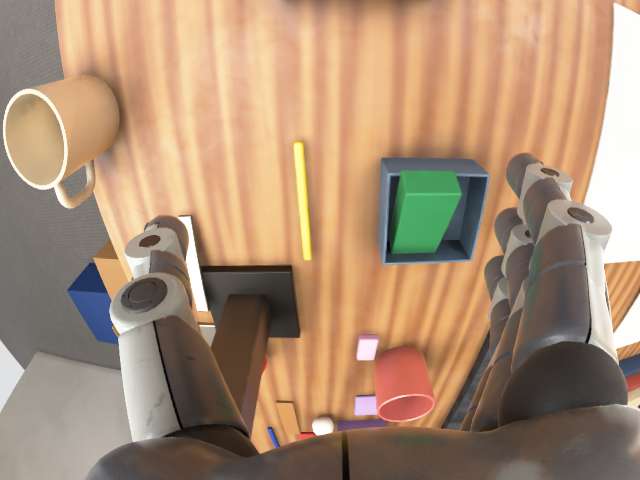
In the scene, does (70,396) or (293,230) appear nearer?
(293,230)

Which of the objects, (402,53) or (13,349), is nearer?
(402,53)

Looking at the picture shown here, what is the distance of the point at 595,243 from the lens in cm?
6.8

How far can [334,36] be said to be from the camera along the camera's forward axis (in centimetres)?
25.4

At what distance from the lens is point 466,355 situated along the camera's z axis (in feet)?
1.595

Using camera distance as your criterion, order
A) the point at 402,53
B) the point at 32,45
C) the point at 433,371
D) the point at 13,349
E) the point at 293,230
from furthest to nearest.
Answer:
the point at 13,349 > the point at 32,45 > the point at 433,371 > the point at 293,230 > the point at 402,53

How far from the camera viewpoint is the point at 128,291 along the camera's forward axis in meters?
0.098

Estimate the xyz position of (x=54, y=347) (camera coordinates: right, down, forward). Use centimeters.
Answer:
(-208.1, 84.3, 187.1)

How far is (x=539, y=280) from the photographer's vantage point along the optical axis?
0.063m

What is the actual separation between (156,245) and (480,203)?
283 mm

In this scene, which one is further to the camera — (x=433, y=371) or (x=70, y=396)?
(x=70, y=396)

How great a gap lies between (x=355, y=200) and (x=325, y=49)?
0.516ft

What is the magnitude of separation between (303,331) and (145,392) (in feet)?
1.313

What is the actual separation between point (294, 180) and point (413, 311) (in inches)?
9.54

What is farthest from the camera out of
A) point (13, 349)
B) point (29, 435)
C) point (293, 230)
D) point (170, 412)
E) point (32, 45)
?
point (13, 349)

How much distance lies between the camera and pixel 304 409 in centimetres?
58.6

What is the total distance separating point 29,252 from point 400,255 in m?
2.045

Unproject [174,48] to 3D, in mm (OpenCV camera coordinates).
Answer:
(-141, -186, 258)

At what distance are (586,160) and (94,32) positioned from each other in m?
0.581

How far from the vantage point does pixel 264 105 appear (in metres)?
0.291

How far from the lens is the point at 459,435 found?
0.109 ft

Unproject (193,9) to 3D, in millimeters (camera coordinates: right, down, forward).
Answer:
(-119, -216, 237)

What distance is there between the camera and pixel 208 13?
0.790 ft
